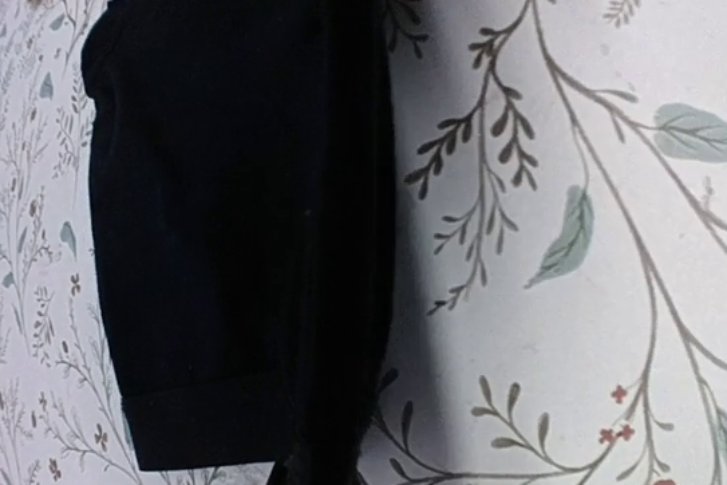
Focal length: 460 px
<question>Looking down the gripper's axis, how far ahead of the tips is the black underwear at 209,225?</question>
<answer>84 millimeters</answer>
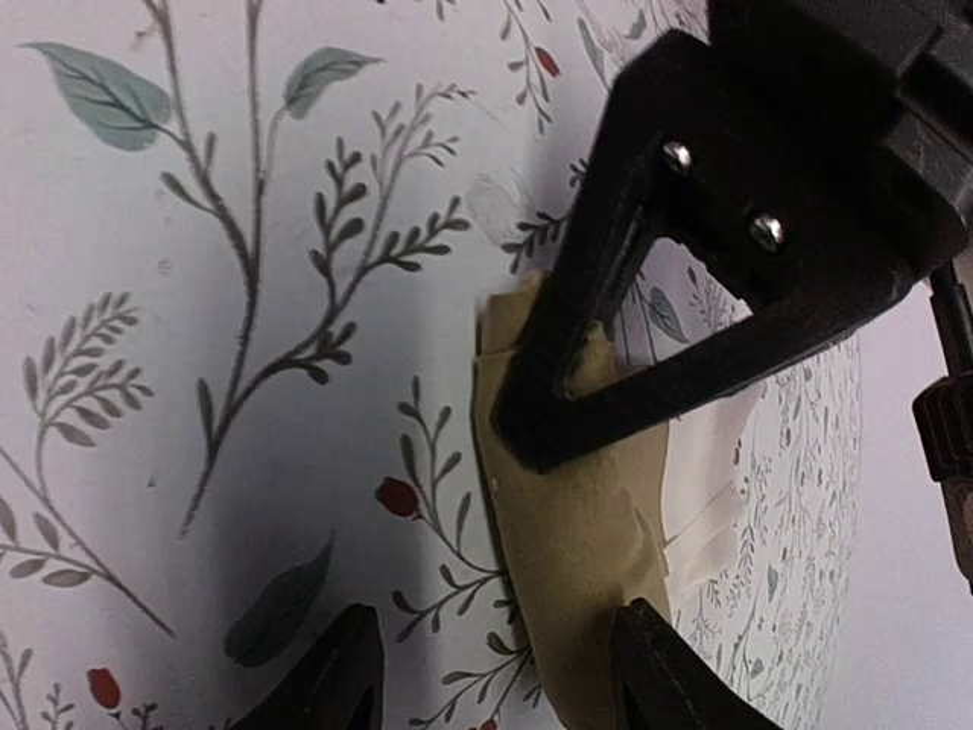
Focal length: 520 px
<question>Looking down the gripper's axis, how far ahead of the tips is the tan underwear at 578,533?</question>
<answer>15 millimeters</answer>
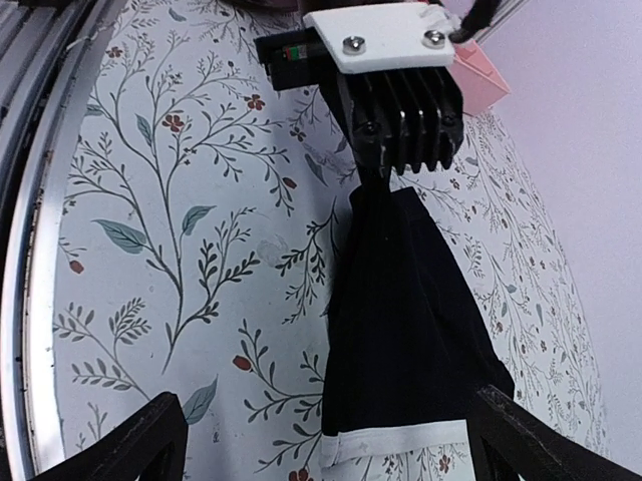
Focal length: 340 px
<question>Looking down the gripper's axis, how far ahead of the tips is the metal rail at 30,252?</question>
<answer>57 millimeters</answer>
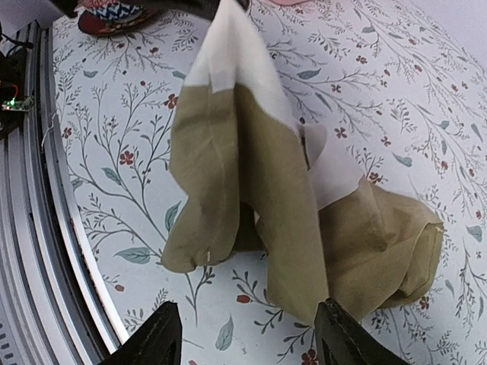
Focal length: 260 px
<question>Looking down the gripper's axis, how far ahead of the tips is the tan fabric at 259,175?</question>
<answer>56 millimeters</answer>
